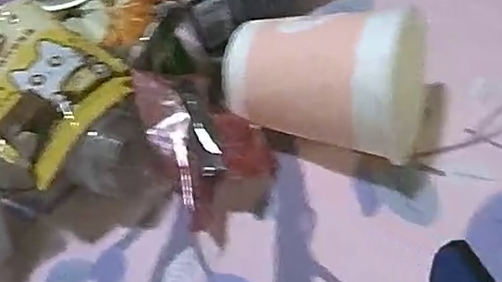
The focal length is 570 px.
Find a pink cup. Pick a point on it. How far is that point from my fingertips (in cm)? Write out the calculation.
Where the fingertips would meet: pixel (209, 256), depth ~ 12.9 cm
Pink cup: pixel (335, 79), depth ~ 23.1 cm
Forward = object depth - fingertip depth = 23.1 - 12.9 = 10.2 cm
Right of the fingertips ~ 5.3 cm
Down from the fingertips ~ -4.5 cm
Straight-line distance = sqrt(forward**2 + right**2 + down**2) = sqrt(10.2**2 + 5.3**2 + (-4.5)**2) = 12.3 cm
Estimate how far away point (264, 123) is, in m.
0.267
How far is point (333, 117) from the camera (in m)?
0.237
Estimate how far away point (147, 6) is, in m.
0.296
